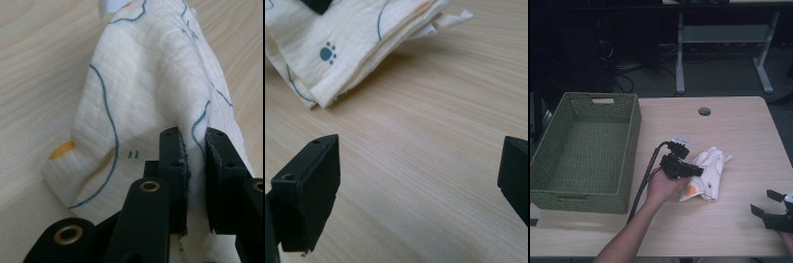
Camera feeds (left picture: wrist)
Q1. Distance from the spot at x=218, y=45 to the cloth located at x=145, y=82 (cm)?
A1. About 16.8 centimetres.

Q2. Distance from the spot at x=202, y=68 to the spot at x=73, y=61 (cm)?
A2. About 11.1 centimetres.

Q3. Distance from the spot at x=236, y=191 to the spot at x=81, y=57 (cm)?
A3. About 15.0 centimetres.

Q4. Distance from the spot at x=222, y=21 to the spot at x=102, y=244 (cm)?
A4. About 26.6 centimetres.

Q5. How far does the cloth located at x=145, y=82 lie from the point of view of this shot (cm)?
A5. Approximately 10.5 centimetres.

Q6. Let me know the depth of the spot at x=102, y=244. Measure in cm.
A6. Roughly 6.2 centimetres.

